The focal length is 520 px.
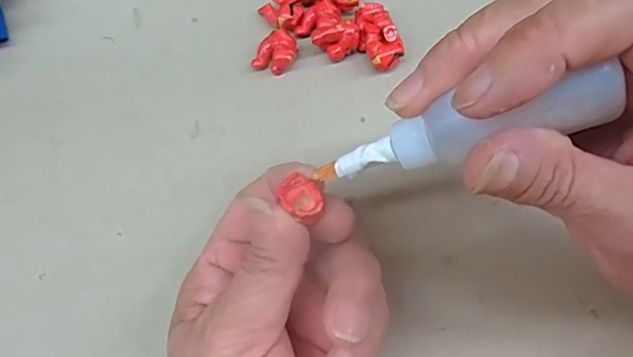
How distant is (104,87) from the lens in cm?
26.2

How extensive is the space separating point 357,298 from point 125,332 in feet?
0.37

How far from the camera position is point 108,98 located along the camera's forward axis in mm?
261

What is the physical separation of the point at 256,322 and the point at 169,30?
16.7cm

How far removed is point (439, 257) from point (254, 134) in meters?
0.10

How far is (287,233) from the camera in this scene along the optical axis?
0.18m

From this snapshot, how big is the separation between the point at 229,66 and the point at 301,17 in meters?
0.04

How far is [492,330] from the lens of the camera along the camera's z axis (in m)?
0.23

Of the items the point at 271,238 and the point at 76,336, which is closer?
the point at 271,238

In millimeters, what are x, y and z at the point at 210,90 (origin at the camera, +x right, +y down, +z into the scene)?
(-53, -44, 262)

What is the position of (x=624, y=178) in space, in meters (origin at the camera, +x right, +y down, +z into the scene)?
(0.081, 0.000, 0.138)

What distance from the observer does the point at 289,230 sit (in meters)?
0.18

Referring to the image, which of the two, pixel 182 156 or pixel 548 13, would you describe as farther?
pixel 182 156

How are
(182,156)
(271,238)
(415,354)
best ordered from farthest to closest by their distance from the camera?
(182,156) > (415,354) > (271,238)

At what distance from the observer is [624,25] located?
0.376ft

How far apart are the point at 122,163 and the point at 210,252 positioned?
0.259 feet

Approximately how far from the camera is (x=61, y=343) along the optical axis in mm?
227

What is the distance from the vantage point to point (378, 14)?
0.850ft

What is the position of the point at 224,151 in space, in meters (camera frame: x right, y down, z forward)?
(-0.045, -0.013, 0.254)

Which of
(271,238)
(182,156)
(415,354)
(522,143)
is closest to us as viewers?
(522,143)

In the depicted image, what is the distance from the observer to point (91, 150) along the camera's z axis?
25.3 centimetres

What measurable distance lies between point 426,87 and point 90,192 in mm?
172

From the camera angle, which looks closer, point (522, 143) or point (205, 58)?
point (522, 143)
